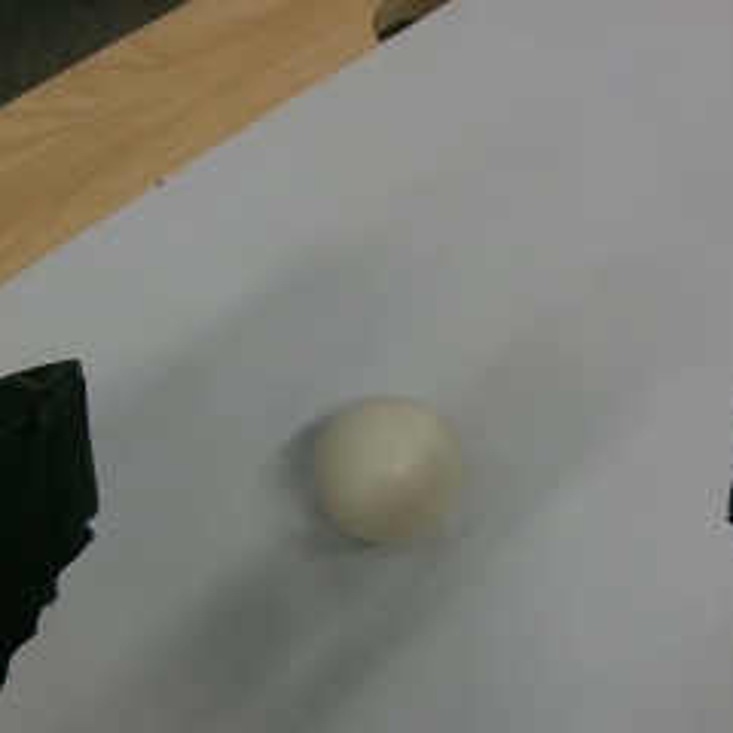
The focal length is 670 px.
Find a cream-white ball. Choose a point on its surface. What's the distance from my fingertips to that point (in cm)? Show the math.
Where the fingertips would meet: at (407, 411), depth ≈ 11.4 cm
Cream-white ball: at (386, 450), depth ≈ 16.8 cm
Ahead = object depth - fingertip depth = 16.8 - 11.4 = 5.4 cm
Right of the fingertips ≈ -0.1 cm
Down from the fingertips ≈ 1.4 cm
Total distance = √(ahead² + right² + down²) = √(5.4² + (-0.1)² + 1.4²) = 5.6 cm
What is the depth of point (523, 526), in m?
0.20
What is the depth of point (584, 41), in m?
0.28
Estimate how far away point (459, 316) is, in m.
0.22
